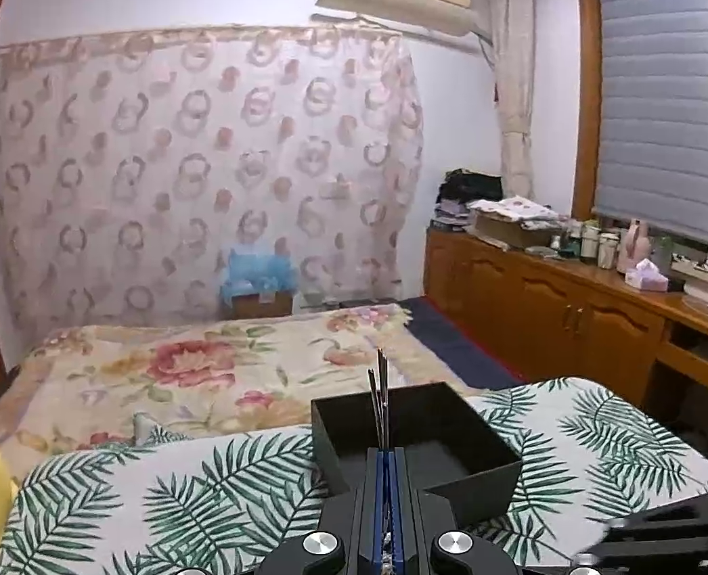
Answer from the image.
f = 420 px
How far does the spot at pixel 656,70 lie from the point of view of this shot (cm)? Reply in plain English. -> The spot at pixel 656,70 has a depth from the camera of 134.5 cm.
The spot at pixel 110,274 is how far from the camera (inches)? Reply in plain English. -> The spot at pixel 110,274 sits 72.7 in from the camera.
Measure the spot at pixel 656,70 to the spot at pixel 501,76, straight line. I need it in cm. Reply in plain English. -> The estimated distance from the spot at pixel 501,76 to the spot at pixel 656,70 is 89.4 cm.
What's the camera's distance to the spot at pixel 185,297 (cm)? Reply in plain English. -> Along the camera's viewing axis, the spot at pixel 185,297 is 202.4 cm out.
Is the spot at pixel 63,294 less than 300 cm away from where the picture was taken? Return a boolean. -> True
